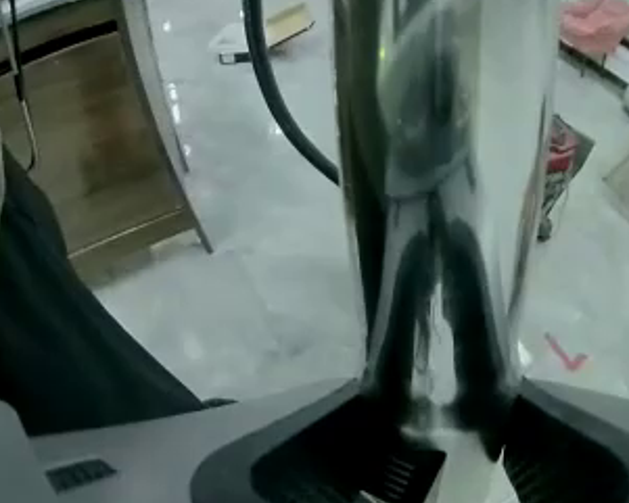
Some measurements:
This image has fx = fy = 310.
The distance between the camera and the spot at pixel (586, 103) comes out to 1.7 meters.
The distance between the camera and the spot at pixel (546, 259) comes out to 0.9 meters.
The distance between the camera and the spot at pixel (205, 63) comes out to 1.8 meters.
The distance between the camera and the spot at pixel (260, 389) comes out to 0.8 meters.
